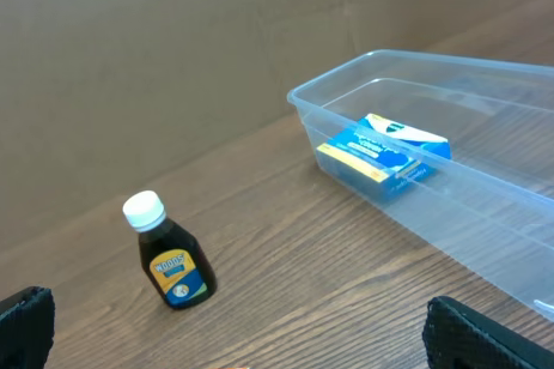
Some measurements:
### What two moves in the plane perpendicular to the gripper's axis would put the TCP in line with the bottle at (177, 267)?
Left by 5.1 centimetres, down by 14.3 centimetres.

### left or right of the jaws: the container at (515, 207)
Right.

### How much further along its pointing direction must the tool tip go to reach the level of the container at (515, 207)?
10.7 centimetres.

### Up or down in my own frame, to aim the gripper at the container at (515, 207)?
Down.

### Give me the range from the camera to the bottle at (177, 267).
32.6 centimetres.

